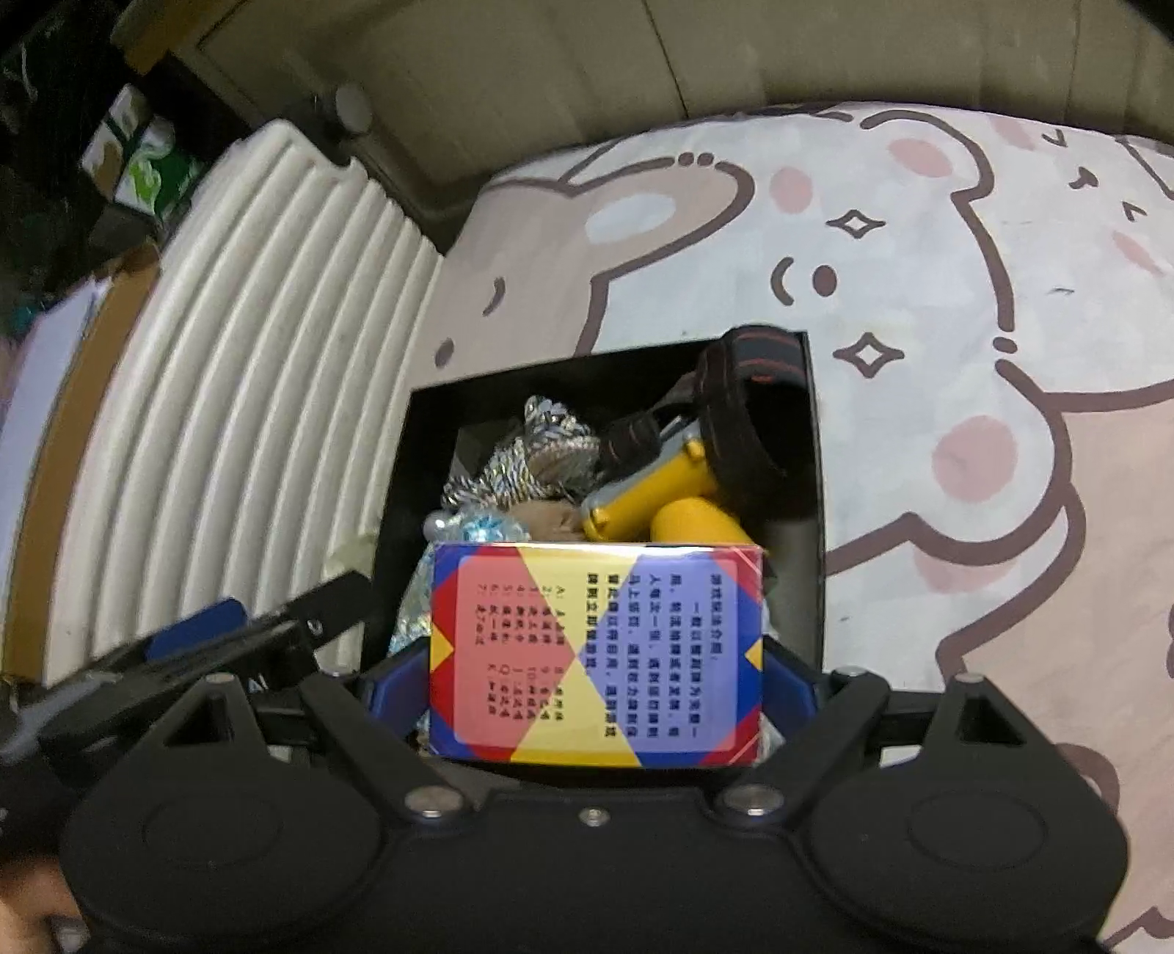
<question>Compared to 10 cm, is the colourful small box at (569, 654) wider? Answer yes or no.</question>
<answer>No</answer>
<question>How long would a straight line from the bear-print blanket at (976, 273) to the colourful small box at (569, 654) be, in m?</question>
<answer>Approx. 0.305 m</answer>
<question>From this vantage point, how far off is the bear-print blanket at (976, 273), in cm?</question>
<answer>Approx. 23.7 cm</answer>
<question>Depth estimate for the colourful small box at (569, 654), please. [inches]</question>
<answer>Approx. 4.4 in</answer>
